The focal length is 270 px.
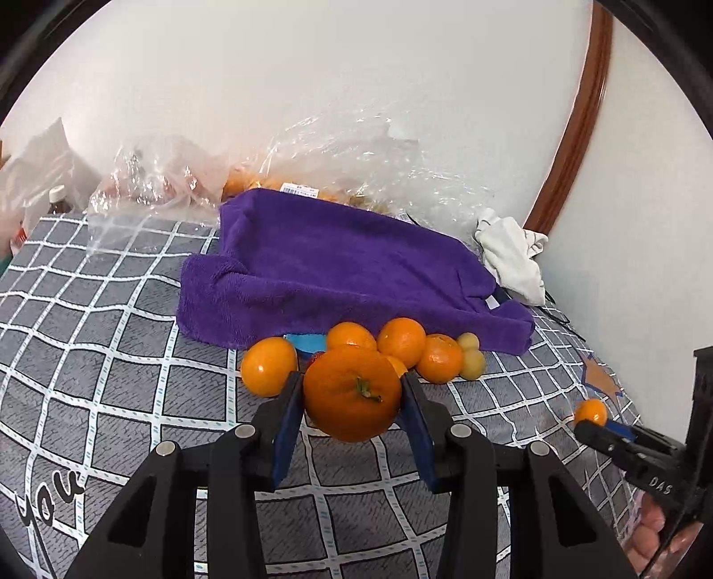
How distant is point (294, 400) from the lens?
0.297ft

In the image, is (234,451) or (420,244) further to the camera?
(420,244)

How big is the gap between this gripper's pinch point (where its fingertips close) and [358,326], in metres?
0.063

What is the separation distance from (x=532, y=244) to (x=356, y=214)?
0.336 metres

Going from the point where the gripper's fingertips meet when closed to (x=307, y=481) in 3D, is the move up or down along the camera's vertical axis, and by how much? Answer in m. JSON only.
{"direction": "down", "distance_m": 0.052}

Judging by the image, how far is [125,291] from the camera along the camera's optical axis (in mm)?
160

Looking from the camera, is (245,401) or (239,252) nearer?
(245,401)

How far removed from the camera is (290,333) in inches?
7.60

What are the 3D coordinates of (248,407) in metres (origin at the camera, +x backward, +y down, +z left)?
(-0.140, 0.055, 0.058)

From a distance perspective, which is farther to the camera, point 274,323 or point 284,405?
point 274,323

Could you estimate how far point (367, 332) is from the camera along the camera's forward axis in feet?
0.619

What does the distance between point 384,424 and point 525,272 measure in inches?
16.25

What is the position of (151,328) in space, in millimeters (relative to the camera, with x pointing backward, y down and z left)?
(-150, 13, 137)

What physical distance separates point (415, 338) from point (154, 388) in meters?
0.174

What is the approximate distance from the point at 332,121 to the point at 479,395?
1.456ft

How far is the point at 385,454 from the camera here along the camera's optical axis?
0.472ft

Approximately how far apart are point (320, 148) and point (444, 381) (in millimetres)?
397

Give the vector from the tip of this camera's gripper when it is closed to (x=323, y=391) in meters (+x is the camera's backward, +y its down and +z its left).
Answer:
(0.035, -0.005, 0.010)

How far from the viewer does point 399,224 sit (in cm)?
38.4

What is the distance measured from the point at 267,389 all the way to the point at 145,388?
0.245 ft

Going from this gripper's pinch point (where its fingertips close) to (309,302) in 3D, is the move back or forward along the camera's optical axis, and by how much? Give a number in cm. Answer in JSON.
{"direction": "forward", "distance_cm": 5.6}

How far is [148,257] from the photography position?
19.8cm

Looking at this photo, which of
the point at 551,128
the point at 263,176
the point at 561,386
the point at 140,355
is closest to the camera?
the point at 140,355

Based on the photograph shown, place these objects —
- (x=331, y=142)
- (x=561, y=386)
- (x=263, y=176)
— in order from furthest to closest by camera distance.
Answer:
(x=331, y=142), (x=263, y=176), (x=561, y=386)

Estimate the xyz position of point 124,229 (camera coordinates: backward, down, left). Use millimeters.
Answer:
(-204, -84, 239)

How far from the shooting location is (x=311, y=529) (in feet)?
0.315

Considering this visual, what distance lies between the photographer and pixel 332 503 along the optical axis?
0.110 meters
